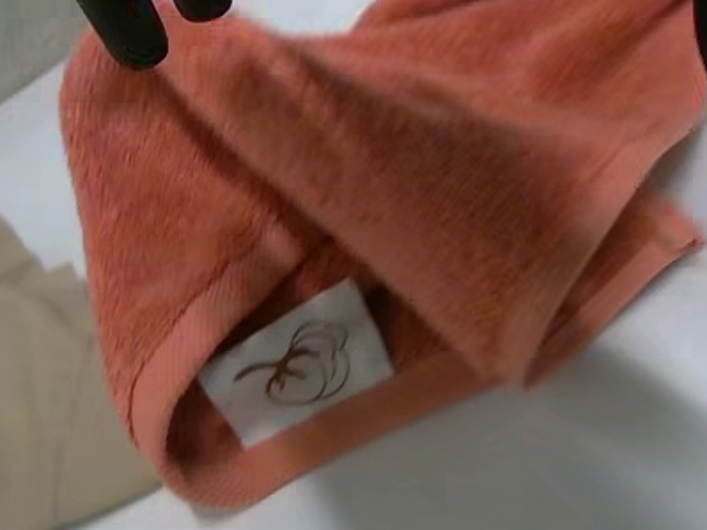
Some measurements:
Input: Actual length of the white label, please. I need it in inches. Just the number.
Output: 2.1
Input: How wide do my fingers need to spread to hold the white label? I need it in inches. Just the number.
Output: 1.2
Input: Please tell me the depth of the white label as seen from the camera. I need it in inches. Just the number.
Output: 8.1
